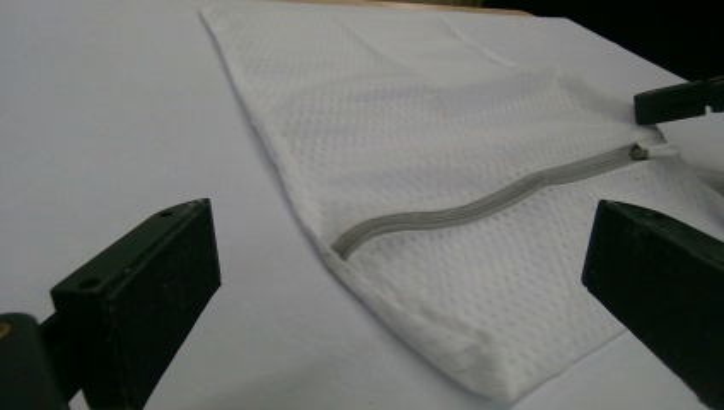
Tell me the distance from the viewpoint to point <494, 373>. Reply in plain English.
Depth: 15.6 cm.
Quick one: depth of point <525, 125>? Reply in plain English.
Maybe 31.2 cm.
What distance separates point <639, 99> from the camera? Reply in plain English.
27.9 cm.
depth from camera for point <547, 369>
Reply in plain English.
16.1 cm or so.
